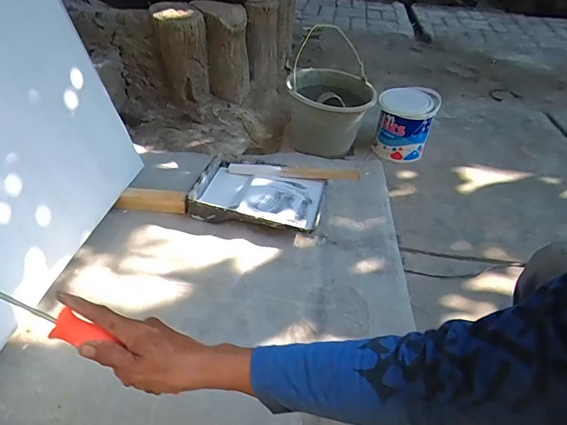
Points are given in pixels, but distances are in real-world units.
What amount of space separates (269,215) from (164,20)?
812mm

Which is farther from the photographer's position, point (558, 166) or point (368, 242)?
point (558, 166)

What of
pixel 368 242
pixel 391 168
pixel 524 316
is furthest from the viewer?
pixel 391 168

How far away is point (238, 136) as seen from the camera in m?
1.508

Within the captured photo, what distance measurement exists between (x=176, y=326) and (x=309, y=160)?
0.687 m

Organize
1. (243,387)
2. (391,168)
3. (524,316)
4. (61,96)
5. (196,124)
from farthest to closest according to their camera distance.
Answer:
1. (196,124)
2. (391,168)
3. (61,96)
4. (243,387)
5. (524,316)

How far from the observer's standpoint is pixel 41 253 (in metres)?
0.813

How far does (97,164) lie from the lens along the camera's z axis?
1.009m

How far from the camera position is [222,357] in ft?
1.401

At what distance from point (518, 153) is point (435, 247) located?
695 mm

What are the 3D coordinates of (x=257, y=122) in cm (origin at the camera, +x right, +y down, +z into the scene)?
(-10.4, -35.7, 157.5)

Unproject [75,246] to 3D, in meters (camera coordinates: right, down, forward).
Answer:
(-0.470, 0.078, 0.901)

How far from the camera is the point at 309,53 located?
7.183 feet

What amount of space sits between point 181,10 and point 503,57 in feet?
6.559

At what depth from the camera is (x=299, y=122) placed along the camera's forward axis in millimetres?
1267

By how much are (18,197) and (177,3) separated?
0.986m

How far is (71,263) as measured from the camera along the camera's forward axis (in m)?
0.924

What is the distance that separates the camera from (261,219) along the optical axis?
101.7 centimetres

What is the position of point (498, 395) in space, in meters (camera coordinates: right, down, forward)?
(0.173, 0.147, 0.321)

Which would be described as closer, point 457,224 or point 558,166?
point 457,224

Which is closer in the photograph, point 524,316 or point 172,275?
point 524,316

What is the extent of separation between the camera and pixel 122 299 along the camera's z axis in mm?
869

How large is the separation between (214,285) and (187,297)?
6.7cm
